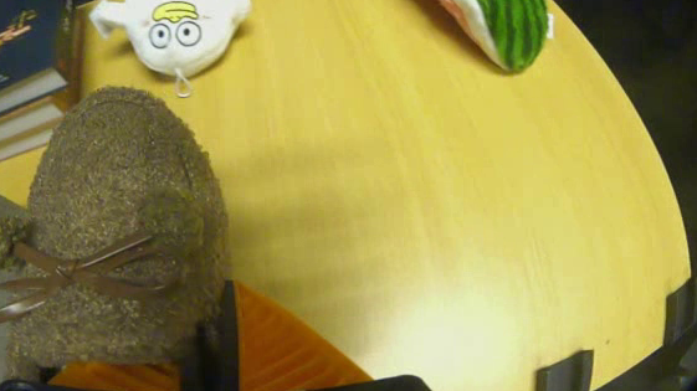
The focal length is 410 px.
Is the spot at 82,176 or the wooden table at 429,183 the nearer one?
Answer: The spot at 82,176
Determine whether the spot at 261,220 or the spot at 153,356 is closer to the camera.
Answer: The spot at 153,356
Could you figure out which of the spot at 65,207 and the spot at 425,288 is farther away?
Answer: The spot at 425,288
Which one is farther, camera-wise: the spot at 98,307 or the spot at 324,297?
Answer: The spot at 324,297
